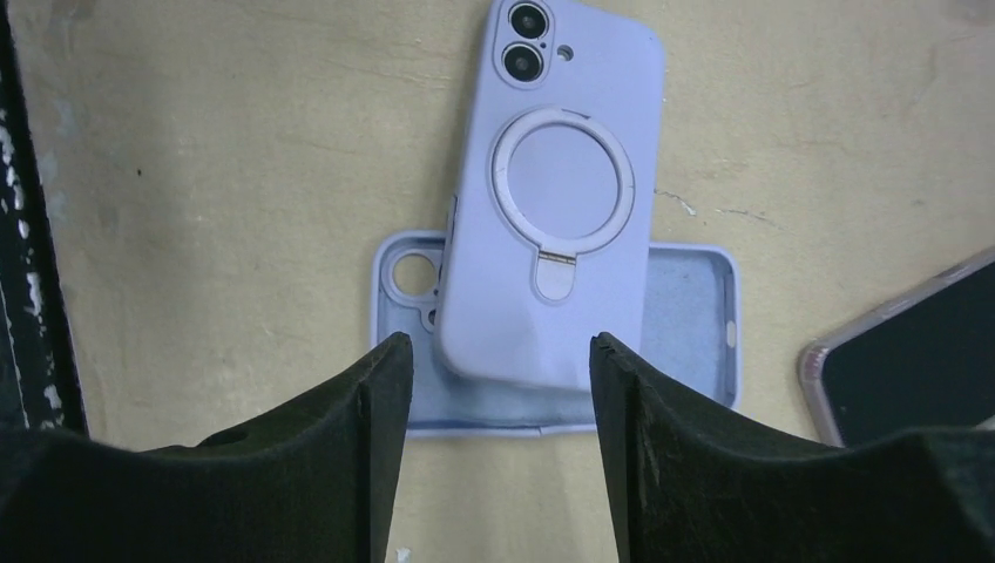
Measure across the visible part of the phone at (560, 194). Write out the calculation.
Actual size ≈ 7.4 cm
Edge pixels: (459, 184), (651, 203)
Apparent size = √((651 - 459)² + (203 - 184)²) = 193 px
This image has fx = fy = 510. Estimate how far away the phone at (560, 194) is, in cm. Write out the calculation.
Depth = focal length · actual size / apparent size = 510 · 7.4 / 193 = 19.6 cm
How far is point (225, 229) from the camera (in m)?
0.184
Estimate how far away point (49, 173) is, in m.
0.173
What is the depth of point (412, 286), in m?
0.196
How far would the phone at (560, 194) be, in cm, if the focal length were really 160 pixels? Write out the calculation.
Depth = focal length · actual size / apparent size = 160 · 7.4 / 193 = 6.1 cm
